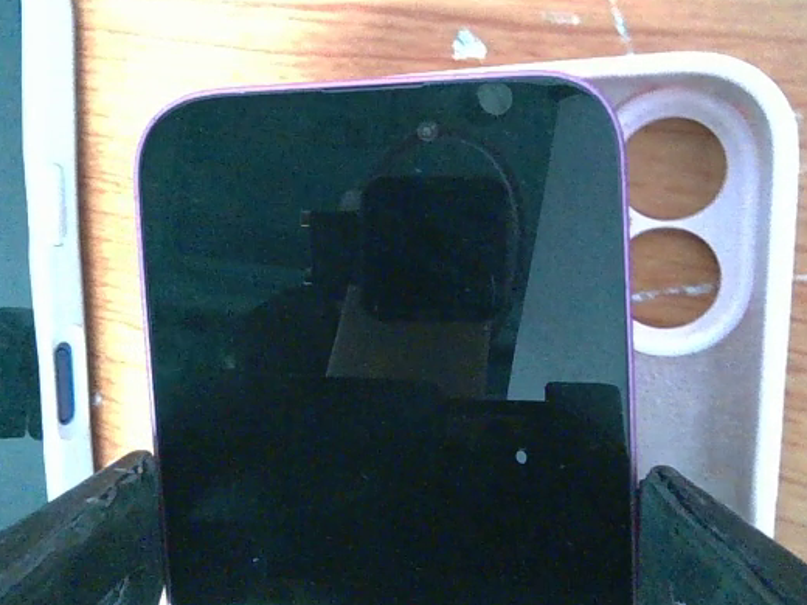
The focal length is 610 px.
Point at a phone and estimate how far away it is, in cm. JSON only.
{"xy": [385, 287], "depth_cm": 8.8}
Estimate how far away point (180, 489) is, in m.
0.092
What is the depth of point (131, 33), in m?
0.135
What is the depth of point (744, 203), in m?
0.094
